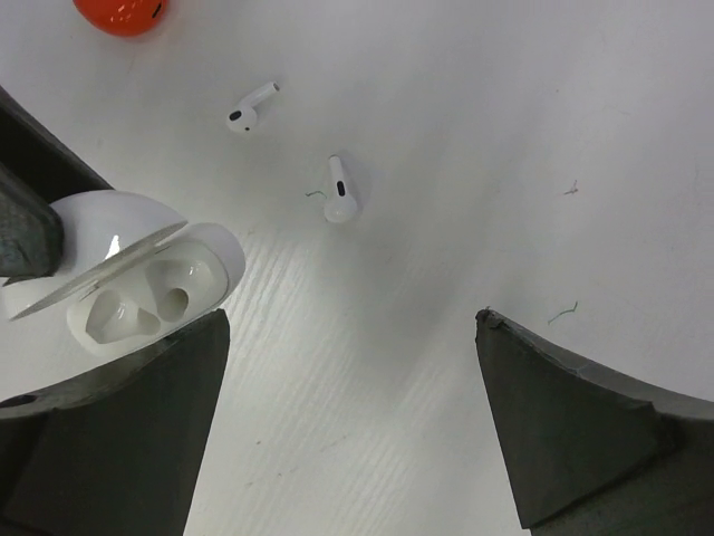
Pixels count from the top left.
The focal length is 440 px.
Which is at a greater distance from the camera, the spot at (522, 484) or the spot at (625, 152)? Format: JSON
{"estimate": "spot at (625, 152)"}
Estimate depth: the spot at (208, 125). Use millimetres. Format: JSON
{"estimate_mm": 227}
Estimate the camera's range to the spot at (540, 453). Use millimetres. Format: JSON
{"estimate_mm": 99}
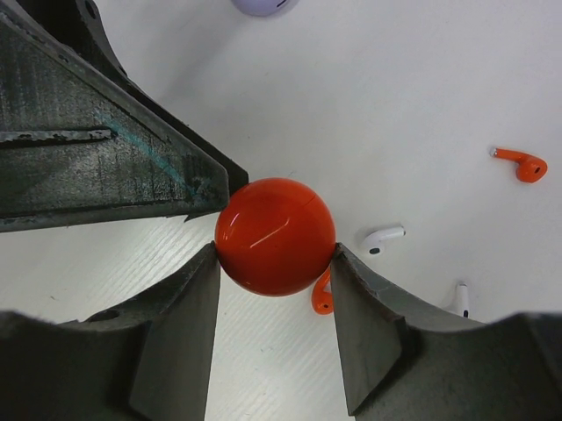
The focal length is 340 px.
Which is at a greater distance from the camera, the spot at (354, 150) or the spot at (208, 202)? Format: JSON
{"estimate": "spot at (354, 150)"}
Estimate depth: the spot at (458, 168). Use millimetres. Format: JSON
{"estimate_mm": 223}
Estimate the camera's range to the spot at (141, 157). Use millimetres. Format: JSON
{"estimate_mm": 93}
